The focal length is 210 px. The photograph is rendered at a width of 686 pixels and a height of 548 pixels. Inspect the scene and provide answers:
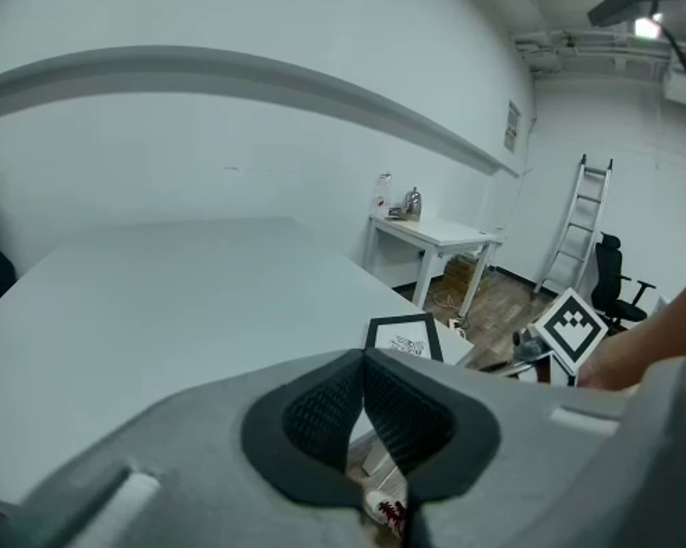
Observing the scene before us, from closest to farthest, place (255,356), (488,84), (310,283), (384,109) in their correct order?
1. (255,356)
2. (310,283)
3. (384,109)
4. (488,84)

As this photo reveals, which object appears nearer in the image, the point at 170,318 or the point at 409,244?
the point at 170,318

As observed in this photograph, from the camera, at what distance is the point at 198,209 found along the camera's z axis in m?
0.906

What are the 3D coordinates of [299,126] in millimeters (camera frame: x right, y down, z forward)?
(-245, -766, 942)

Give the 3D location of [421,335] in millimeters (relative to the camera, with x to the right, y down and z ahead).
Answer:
(136, 110, 349)

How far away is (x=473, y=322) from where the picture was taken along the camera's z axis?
5.470ft

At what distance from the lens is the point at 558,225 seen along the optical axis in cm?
194.2

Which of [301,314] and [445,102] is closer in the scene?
[301,314]

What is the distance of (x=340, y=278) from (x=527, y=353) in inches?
17.18

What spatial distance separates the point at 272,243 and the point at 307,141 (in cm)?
66.6

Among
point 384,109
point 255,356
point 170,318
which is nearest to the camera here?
point 255,356

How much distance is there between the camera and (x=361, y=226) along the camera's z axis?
4.665 ft

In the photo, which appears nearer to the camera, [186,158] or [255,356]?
[255,356]

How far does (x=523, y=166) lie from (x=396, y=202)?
240.8cm

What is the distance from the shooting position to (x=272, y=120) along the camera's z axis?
0.873 meters

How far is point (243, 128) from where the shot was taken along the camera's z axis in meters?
0.832

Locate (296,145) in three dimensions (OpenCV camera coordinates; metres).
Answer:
(-0.259, -0.671, 0.986)

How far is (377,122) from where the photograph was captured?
111.3cm

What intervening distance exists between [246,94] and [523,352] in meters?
1.290

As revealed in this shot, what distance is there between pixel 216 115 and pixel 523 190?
11.571ft

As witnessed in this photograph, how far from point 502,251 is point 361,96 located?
9.810 feet

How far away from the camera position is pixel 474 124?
132.4cm

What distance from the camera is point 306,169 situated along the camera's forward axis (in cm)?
107.0
